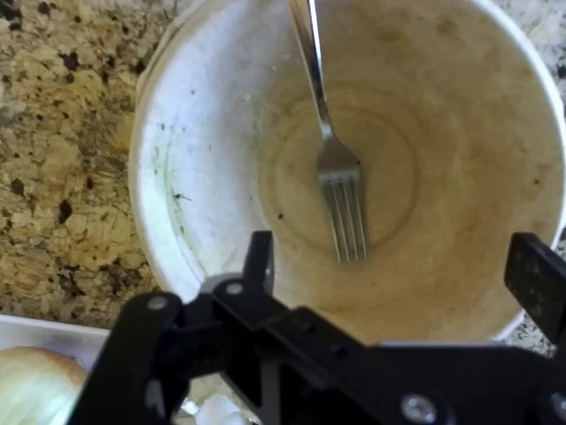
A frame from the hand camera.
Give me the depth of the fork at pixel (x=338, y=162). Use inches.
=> The camera is 9.5 inches from the fork at pixel (x=338, y=162).
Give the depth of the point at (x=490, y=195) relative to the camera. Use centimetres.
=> About 21.9 centimetres from the camera.
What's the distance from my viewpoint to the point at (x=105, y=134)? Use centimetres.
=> 29.9 centimetres, roughly.
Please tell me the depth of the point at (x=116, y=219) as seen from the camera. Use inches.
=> The point at (x=116, y=219) sits about 12.4 inches away.
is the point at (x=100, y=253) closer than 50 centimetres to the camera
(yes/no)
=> yes
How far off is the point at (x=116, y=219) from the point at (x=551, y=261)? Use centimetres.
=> About 27.4 centimetres.
